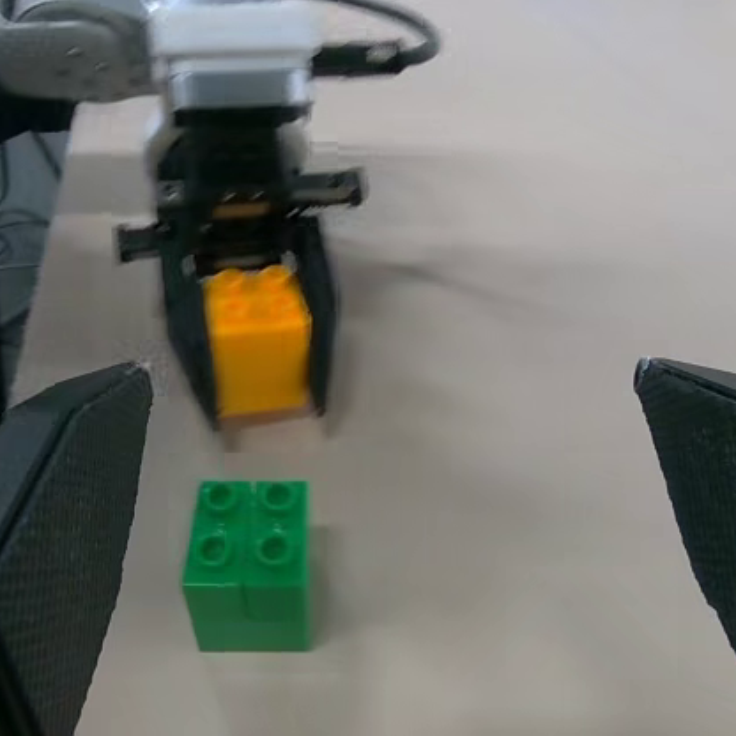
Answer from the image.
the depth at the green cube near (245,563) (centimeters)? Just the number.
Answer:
17
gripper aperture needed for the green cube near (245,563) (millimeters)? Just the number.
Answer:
30
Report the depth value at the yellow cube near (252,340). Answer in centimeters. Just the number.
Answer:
23
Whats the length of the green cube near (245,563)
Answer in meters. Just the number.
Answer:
0.04
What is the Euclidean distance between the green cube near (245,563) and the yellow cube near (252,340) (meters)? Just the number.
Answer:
0.08
